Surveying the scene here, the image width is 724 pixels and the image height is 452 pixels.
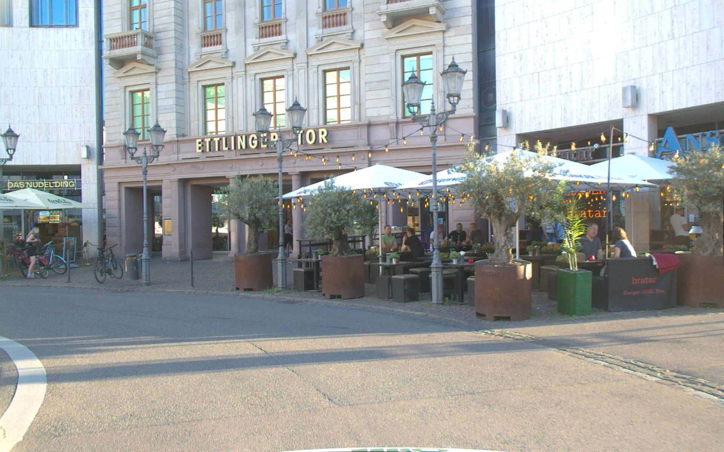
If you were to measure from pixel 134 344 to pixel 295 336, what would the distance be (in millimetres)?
2115

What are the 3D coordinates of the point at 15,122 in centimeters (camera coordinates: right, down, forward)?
(-1606, -434, 2774)

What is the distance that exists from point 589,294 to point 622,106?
9.15 m

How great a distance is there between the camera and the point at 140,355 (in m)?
7.26

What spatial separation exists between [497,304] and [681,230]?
28.1 feet

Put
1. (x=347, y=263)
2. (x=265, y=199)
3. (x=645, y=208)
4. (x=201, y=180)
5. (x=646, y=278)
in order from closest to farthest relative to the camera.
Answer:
(x=646, y=278) < (x=347, y=263) < (x=265, y=199) < (x=645, y=208) < (x=201, y=180)

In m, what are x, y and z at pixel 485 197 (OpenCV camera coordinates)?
(1.98, -0.40, 10.32)

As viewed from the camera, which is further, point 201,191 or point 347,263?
point 201,191

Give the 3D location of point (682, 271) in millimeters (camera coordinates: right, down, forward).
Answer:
(5706, 842, 11049)

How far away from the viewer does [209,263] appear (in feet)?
77.5

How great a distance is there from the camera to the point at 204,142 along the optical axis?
25040 mm

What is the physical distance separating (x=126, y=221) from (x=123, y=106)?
487 cm

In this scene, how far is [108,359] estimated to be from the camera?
7.04m

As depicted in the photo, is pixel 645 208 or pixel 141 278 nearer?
pixel 645 208

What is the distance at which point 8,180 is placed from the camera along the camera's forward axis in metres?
27.8

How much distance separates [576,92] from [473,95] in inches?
140

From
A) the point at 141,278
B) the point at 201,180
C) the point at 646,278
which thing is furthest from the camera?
the point at 201,180

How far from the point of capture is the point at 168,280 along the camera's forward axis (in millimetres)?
18327

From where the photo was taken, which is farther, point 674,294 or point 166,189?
point 166,189

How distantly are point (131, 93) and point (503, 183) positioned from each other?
21730 mm

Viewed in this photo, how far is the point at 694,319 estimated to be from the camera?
9.27 metres

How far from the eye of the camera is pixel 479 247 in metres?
15.4

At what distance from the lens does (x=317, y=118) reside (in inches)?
936
